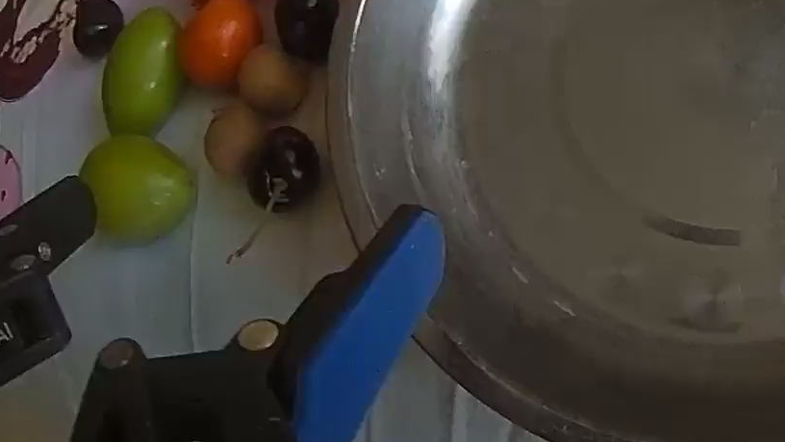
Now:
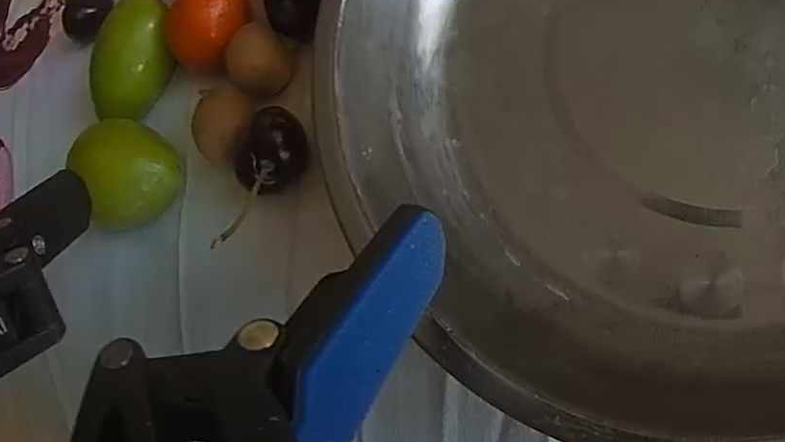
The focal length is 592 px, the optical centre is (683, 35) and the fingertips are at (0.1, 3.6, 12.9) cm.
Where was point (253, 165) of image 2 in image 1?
[267, 183]
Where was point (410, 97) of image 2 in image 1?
[421, 119]
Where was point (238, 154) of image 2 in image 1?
[251, 171]
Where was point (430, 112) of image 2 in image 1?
[440, 134]
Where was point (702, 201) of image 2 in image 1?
[704, 221]
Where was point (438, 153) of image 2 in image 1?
[448, 174]
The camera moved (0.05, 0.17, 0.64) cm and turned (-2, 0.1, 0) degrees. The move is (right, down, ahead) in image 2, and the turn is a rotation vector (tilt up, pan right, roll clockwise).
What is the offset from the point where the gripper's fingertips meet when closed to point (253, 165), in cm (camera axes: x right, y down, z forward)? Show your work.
In image 1: (267, 183)
Lens distortion: too large to triangulate
Estimated depth ≈ 13.7 cm
Right of the camera ≈ -12.6 cm
Down from the camera ≈ 3.8 cm
Offset = (right, down, depth) − fingertips = (-12.6, 3.8, 13.7) − (0.1, 3.6, 12.9) = (-12.7, 0.2, 0.8) cm
Between the fingers? no
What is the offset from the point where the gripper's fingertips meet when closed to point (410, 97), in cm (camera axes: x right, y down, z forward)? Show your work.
In image 1: (421, 119)
Lens distortion: too large to triangulate
Estimated depth ≈ 15.8 cm
Right of the camera ≈ -7.9 cm
Down from the camera ≈ 1.8 cm
Offset = (right, down, depth) − fingertips = (-7.9, 1.8, 15.8) − (0.1, 3.6, 12.9) = (-8.0, -1.8, 2.9) cm
Between the fingers? no
